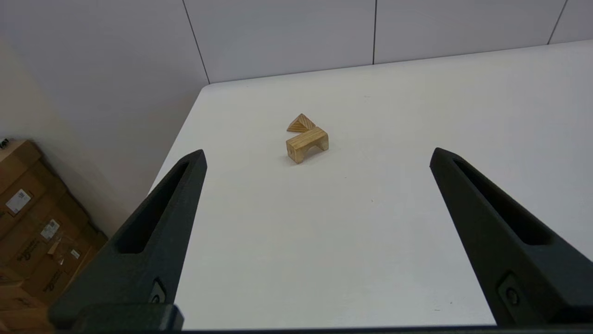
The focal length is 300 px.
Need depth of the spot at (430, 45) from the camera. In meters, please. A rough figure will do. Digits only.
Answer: 0.69
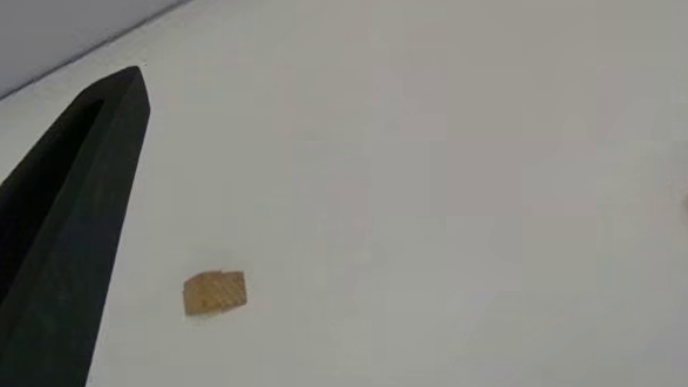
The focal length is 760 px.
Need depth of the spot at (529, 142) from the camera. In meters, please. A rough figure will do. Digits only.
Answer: 0.57
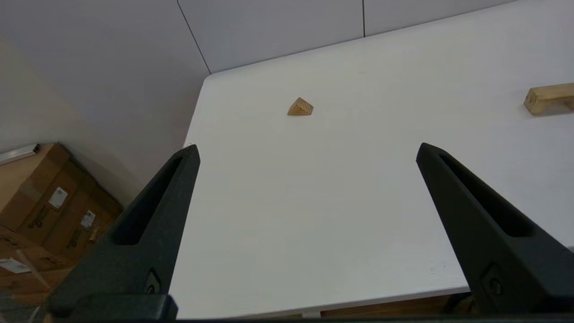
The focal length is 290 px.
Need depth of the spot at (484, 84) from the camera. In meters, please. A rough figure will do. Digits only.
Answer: 0.49
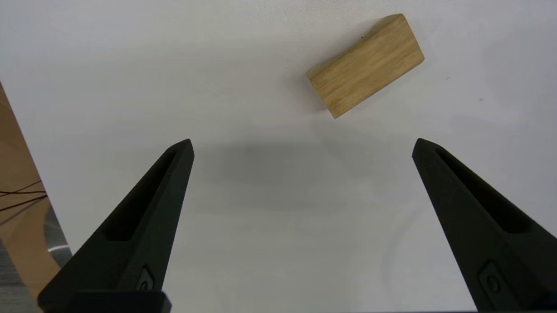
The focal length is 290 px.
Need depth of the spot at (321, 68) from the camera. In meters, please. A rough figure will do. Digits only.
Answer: 0.17
